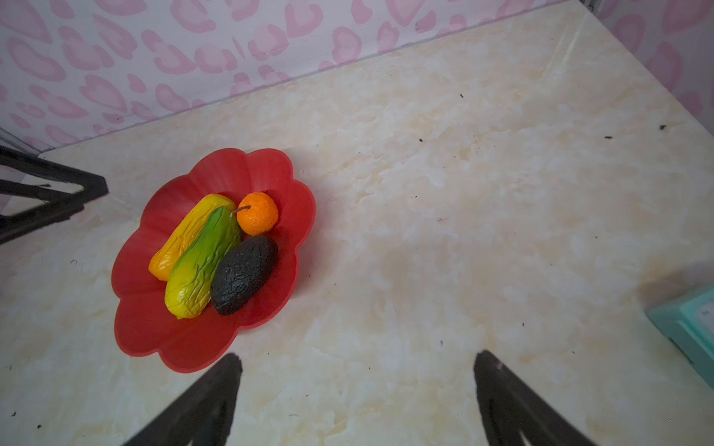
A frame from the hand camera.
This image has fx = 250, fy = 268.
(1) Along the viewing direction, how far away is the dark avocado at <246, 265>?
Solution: 26.7 centimetres
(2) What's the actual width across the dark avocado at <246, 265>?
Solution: 5.0 centimetres
